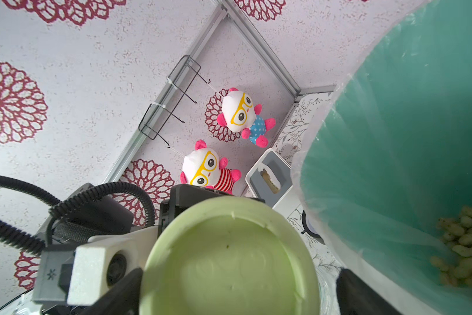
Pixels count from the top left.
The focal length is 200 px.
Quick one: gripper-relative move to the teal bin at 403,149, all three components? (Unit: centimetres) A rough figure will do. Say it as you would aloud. Eighteen centimetres to the right; one centimetre up; fifteen centimetres forward.
